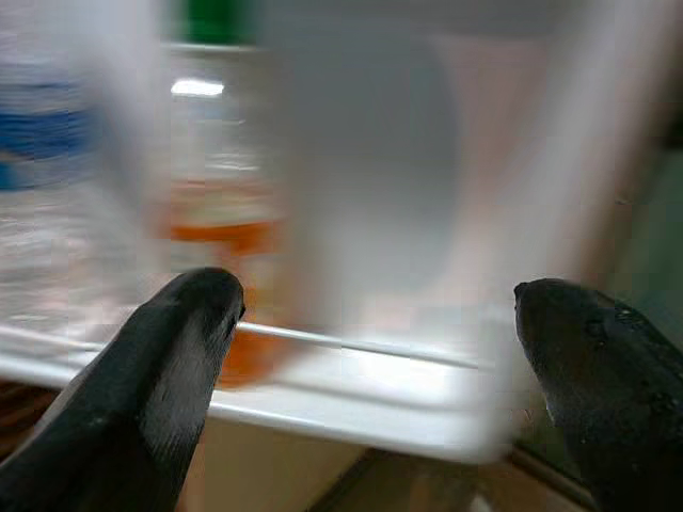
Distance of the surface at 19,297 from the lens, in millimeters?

212mm

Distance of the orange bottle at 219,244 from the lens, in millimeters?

181mm

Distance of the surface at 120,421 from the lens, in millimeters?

55mm

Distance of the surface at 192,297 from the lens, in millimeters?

79mm

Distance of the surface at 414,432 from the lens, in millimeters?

217mm

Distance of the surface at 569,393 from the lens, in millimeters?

80mm

